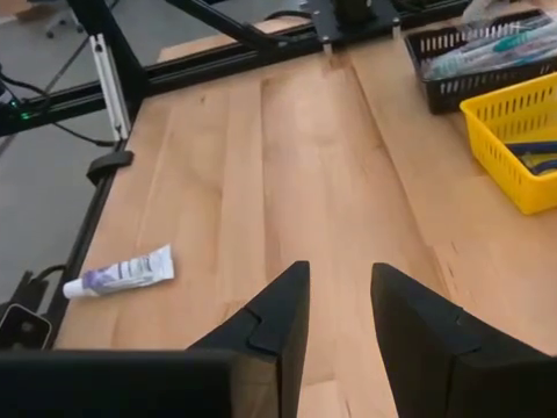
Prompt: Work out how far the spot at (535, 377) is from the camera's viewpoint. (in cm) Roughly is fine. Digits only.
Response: 4

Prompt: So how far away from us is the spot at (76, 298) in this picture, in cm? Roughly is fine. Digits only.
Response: 37

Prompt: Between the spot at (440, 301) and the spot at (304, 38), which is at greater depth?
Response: spot at (304, 38)

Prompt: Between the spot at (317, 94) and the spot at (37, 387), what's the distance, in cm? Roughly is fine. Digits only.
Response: 51

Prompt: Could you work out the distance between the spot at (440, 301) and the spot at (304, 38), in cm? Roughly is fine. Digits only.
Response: 59

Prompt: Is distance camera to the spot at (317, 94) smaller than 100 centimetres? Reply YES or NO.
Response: YES

